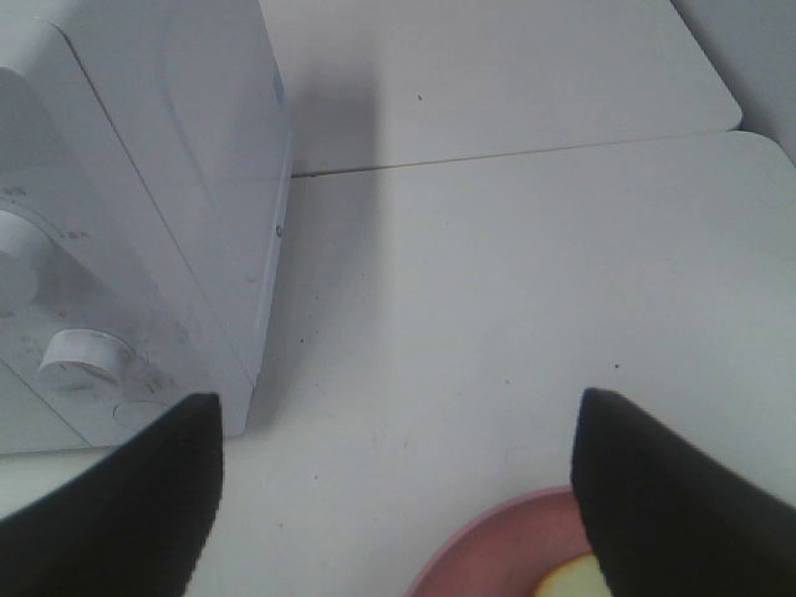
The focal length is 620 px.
Input: Figure out the distance from the fingertips to the pink plate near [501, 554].
A: 0.158 m
B: 0.222 m
Output: B
Input: Figure out the distance from the fingertips to the round button near [26, 248].
A: 0.074 m
B: 0.116 m
C: 0.182 m
D: 0.286 m
Output: C
